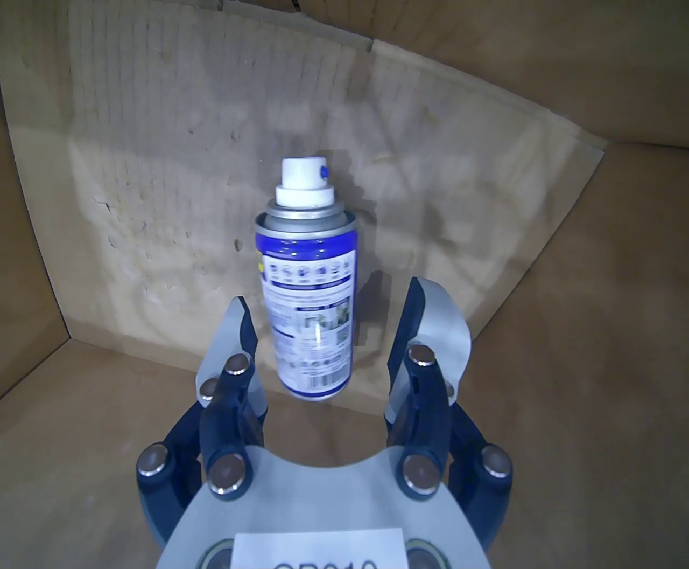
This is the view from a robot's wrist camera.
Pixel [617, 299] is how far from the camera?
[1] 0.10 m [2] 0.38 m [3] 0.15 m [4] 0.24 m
[1] 0.10 m
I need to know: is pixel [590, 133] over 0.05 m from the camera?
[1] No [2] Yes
[2] Yes
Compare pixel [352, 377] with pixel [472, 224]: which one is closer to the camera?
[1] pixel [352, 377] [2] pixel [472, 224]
[2] pixel [472, 224]
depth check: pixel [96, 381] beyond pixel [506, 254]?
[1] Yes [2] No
[1] Yes
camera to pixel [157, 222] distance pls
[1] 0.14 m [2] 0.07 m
[1] 0.14 m
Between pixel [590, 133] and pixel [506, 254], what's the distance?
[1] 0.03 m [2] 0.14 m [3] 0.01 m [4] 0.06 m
[4] 0.06 m
